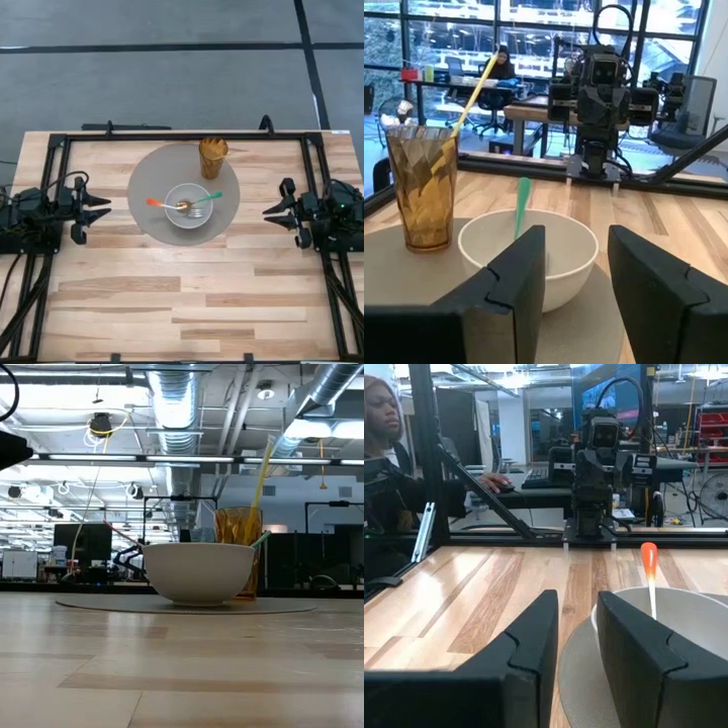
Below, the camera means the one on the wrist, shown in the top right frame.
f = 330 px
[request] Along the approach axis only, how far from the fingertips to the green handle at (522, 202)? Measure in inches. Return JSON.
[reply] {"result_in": 11.9}
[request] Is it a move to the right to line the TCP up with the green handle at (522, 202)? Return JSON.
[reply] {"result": false}
